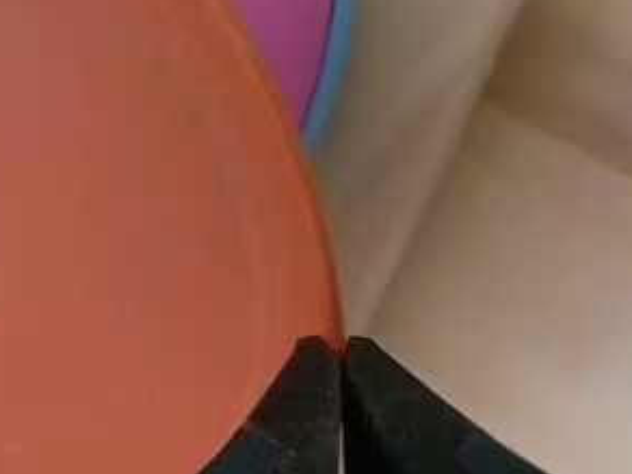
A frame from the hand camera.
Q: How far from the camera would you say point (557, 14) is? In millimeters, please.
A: approx. 220 mm
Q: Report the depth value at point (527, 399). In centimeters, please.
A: approx. 22.7 cm
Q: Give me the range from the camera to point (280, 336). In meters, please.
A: approx. 0.122 m
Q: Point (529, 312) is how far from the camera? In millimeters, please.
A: approx. 225 mm
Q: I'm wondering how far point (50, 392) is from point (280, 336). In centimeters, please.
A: approx. 5.3 cm
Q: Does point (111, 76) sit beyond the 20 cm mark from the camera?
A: no
